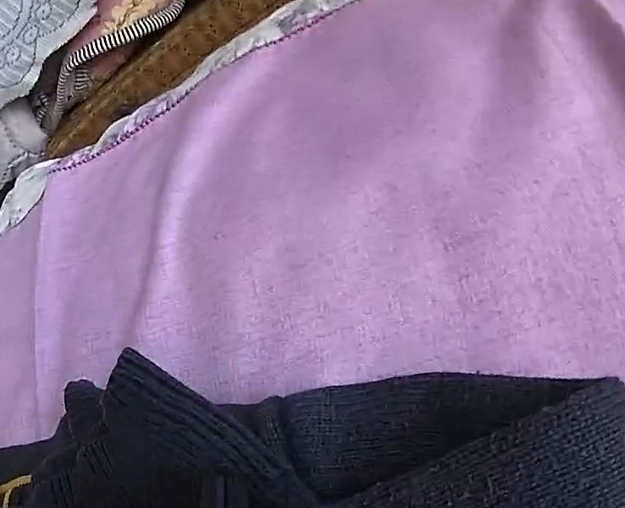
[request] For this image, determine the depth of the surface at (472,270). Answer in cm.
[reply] about 12 cm
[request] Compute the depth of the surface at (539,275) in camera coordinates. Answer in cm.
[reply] about 11 cm
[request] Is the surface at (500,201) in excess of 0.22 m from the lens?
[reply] no
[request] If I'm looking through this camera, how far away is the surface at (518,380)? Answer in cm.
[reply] about 10 cm
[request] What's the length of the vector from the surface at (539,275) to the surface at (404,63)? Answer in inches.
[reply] about 3 in
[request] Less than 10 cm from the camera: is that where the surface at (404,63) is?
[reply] no
